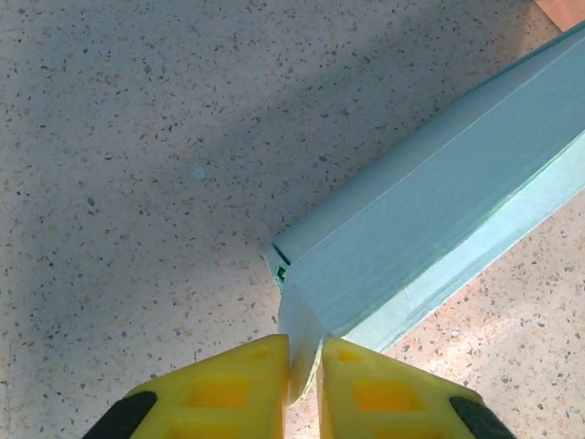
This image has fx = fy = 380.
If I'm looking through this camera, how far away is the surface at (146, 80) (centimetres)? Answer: Around 22.6 cm.
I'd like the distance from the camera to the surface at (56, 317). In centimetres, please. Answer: The surface at (56, 317) sits about 21.1 cm away.
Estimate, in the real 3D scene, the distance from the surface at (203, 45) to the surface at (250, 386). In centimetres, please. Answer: It comes to 21.5 cm.
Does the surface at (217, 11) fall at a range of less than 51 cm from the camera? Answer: yes
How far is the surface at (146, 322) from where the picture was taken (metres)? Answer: That's 0.212 m.
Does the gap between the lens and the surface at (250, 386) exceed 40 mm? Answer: yes
